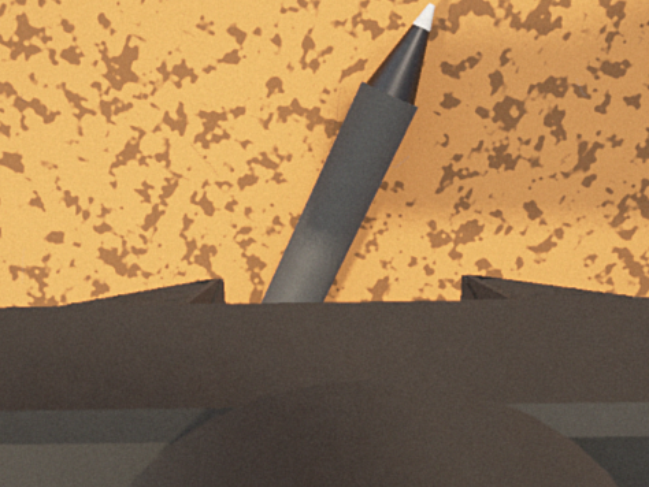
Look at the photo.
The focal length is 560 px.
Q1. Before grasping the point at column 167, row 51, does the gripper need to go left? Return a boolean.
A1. true

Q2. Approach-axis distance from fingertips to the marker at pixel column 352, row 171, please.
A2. approximately 3.0 cm

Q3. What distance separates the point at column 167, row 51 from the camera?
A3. approximately 16.6 cm

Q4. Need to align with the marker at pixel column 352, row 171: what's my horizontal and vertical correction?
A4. right by 0.4 cm, up by 2.2 cm

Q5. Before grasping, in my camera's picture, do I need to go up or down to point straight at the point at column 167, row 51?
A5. up

